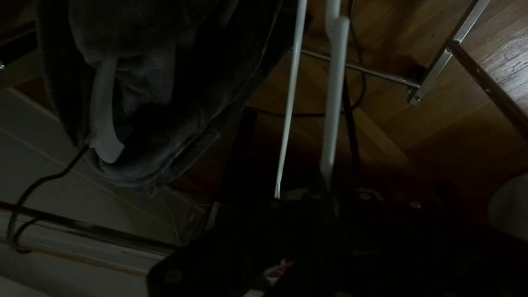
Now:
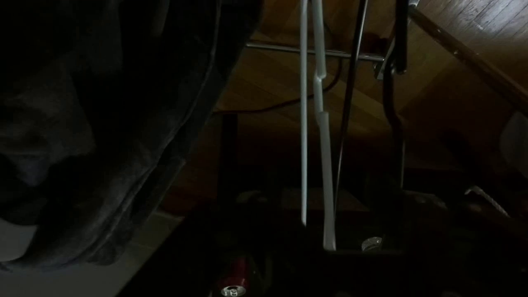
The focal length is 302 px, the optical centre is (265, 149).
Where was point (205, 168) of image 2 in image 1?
[214, 153]
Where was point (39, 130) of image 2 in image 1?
[149, 76]
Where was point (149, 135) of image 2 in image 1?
[207, 105]
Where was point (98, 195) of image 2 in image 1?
[167, 137]
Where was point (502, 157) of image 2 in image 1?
[488, 219]
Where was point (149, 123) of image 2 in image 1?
[208, 95]
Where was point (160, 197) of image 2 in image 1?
[193, 159]
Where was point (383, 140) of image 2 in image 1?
[384, 173]
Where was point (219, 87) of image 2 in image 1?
[257, 83]
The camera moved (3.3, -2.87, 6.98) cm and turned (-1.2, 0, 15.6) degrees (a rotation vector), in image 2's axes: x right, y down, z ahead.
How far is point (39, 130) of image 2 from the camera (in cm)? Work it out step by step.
Match in image 1: (149, 76)
Lens distortion: small
With the camera's turn undone = (149, 76) rotated by (1.2, 0, -15.6) degrees = (132, 103)
Parallax in x = 132 − 39 = 93 px
Pixels from centre = 132 − 265 = -133 px
Depth = (focal length × move right − pixels from centre × move ahead) / parallax = (302 × 3.3 − (-133) × 6.98) / 93 = (996.6 − (-928.34)) / 93 = 1924.94 / 93 = 20.7 cm
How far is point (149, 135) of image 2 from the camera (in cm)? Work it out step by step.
Match in image 1: (207, 105)
Lens distortion: small
With the camera's turn undone = (207, 105) rotated by (1.2, 0, -15.6) degrees = (196, 116)
Parallax in x = 196 − 149 = 47 px
Pixels from centre = 196 − 265 = -69 px
Depth = (focal length × move right − pixels from centre × move ahead) / parallax = (302 × 3.3 − (-69) × 6.98) / 47 = (996.6 − (-481.62)) / 47 = 1478.22 / 47 = 31.5 cm
